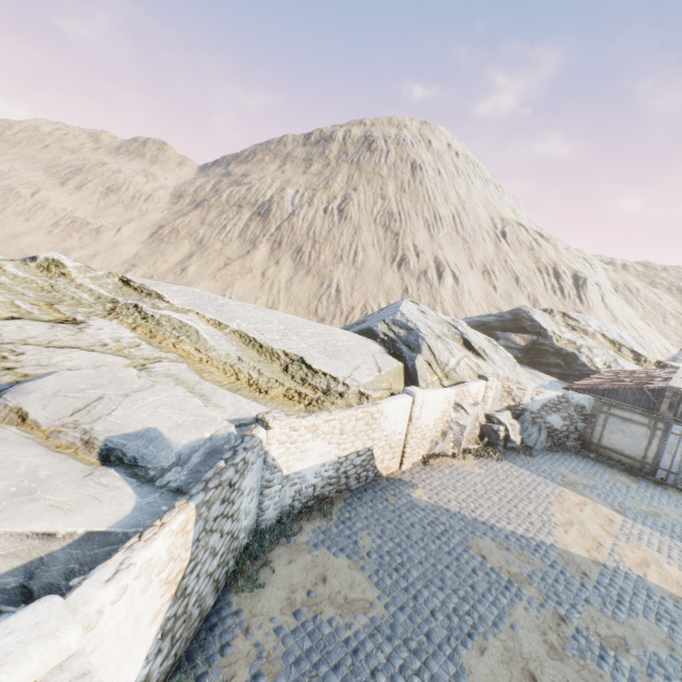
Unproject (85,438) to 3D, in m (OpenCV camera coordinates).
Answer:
(-5.07, 1.94, 6.78)

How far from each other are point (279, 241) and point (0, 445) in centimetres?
5173

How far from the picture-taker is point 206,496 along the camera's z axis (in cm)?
605

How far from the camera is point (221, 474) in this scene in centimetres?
664

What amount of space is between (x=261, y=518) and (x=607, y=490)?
14458 mm

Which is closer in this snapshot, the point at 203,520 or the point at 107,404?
the point at 203,520

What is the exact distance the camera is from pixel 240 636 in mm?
6578

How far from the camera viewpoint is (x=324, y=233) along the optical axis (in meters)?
54.9

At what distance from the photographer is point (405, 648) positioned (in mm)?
6824

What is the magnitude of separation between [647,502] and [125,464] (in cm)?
1869

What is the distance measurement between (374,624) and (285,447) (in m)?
4.28

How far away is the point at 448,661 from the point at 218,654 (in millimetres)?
4397

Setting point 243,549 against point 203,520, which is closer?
point 203,520

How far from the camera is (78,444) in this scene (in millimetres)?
6660

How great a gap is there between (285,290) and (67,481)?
137 feet

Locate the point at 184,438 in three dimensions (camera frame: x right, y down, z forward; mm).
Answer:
(-3441, 2149, 7516)

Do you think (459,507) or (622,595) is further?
(459,507)

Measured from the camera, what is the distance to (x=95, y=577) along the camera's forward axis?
13.6ft

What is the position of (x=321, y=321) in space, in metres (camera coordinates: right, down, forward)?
(-2.48, -2.48, 42.81)

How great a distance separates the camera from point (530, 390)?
58.1 ft

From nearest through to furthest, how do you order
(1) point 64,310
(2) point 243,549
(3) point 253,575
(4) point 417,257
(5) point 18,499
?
(5) point 18,499, (3) point 253,575, (2) point 243,549, (1) point 64,310, (4) point 417,257

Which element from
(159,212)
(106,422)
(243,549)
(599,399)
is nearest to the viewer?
(106,422)

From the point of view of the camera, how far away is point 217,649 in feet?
20.7
